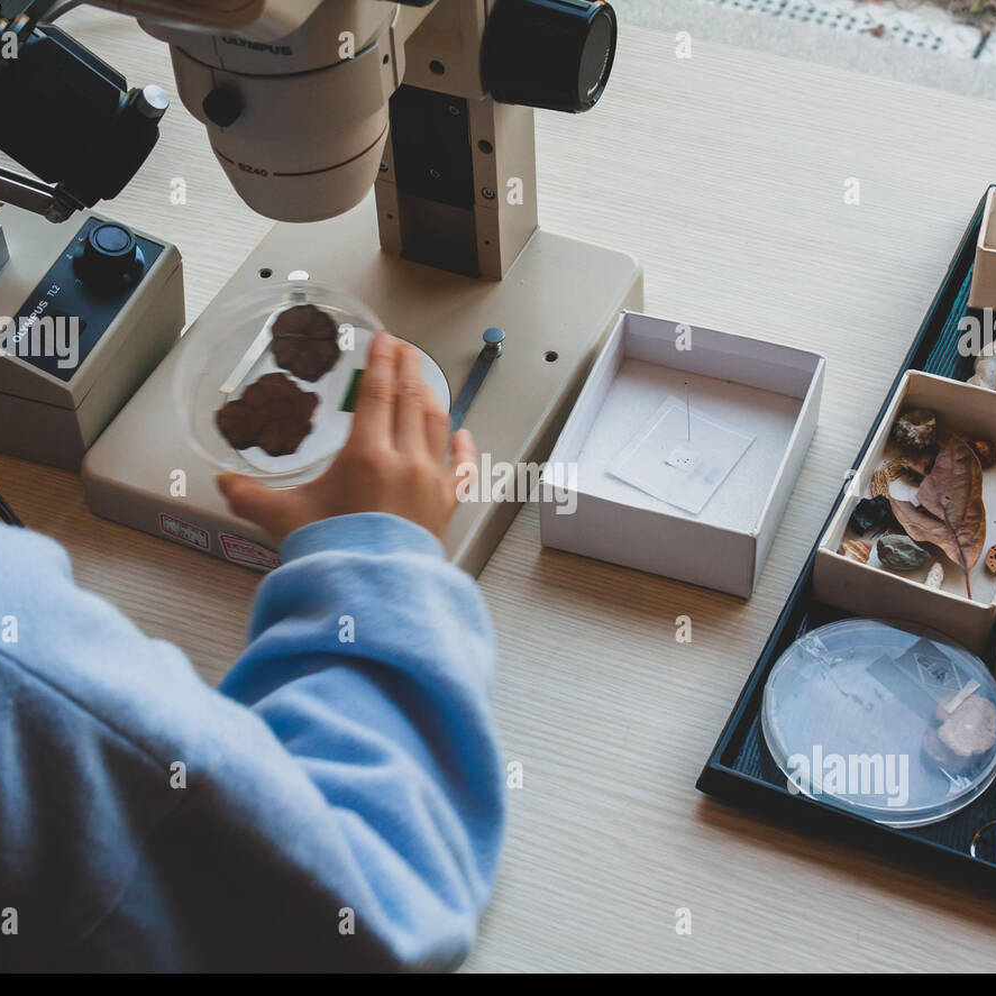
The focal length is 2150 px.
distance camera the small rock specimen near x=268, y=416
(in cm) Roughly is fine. 99 centimeters
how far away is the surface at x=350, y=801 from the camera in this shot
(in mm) 809 millimeters
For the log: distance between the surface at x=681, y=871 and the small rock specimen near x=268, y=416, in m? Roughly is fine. 0.28 meters
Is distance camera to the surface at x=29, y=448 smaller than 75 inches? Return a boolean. true
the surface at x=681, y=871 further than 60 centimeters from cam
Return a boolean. true
